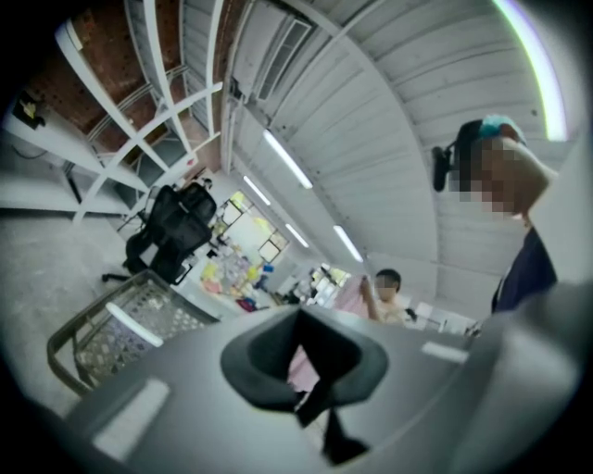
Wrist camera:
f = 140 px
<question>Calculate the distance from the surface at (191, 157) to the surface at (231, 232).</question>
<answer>2.89 meters</answer>
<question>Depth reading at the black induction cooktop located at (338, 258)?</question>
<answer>black induction cooktop not found</answer>
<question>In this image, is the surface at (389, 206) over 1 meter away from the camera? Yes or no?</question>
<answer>yes</answer>
